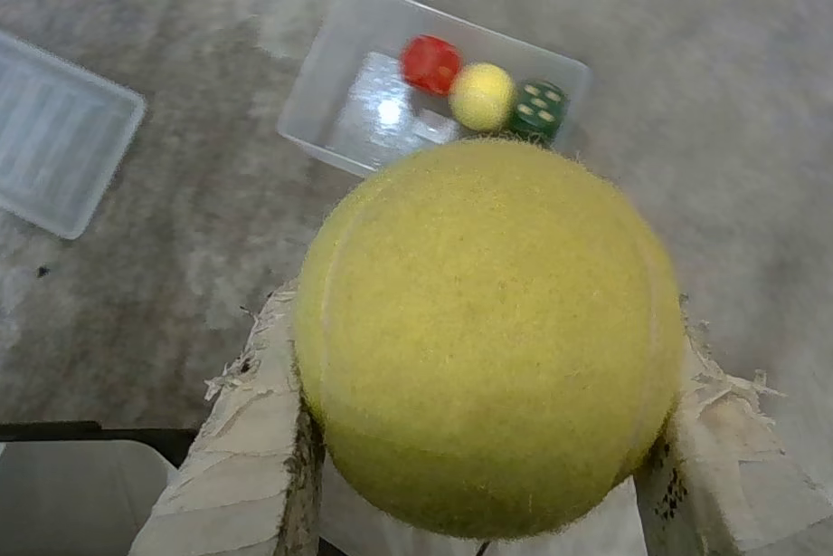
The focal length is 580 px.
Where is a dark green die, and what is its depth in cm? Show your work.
Position in the image: (542, 102)
Opposite edges: (514, 105), (563, 118)
Size in pixels = √((563 − 514)² + (118 − 105)²) = 51 px
Physical size ≈ 5.1 cm
Distance from the camera = focal length × physical size / size in pixels = 580 × 5.1 / 51 = 58.0 cm
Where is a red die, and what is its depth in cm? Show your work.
Position in the image: (430, 57)
Opposite edges: (402, 51), (454, 75)
Size in pixels = √((454 − 402)² + (75 − 51)²) = 57 px
Physical size ≈ 6.0 cm
Distance from the camera = focal length × physical size / size in pixels = 580 × 6.0 / 57 = 61.1 cm
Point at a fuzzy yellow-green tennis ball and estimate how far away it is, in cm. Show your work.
Position in the image: (481, 96)
Opposite edges: (471, 127), (492, 64)
Size in pixels = √((492 − 471)² + (127 − 64)²) = 66 px
Physical size ≈ 6.5 cm
Distance from the camera = focal length × physical size / size in pixels = 580 × 6.5 / 66 = 57.1 cm
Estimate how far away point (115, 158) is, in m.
0.665
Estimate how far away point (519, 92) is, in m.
0.592
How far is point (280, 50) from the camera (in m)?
0.664
